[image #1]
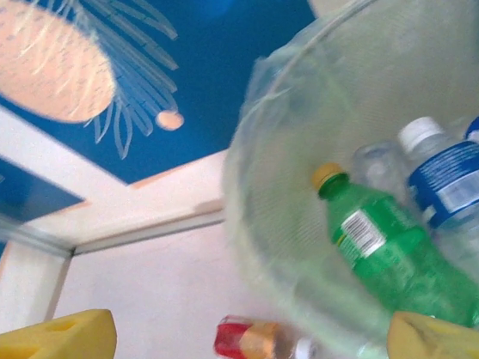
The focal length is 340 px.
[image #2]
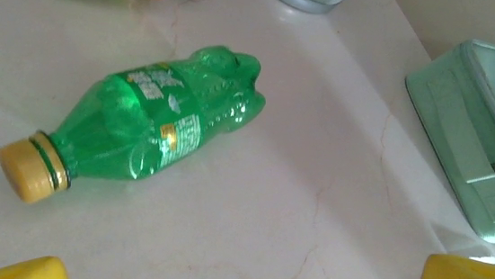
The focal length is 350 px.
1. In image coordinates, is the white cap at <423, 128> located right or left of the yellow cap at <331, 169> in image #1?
right
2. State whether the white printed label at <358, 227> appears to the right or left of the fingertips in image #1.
right
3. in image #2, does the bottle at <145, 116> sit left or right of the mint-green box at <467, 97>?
left
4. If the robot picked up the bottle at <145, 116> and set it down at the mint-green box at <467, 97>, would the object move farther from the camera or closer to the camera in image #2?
farther
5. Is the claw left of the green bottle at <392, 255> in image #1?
yes
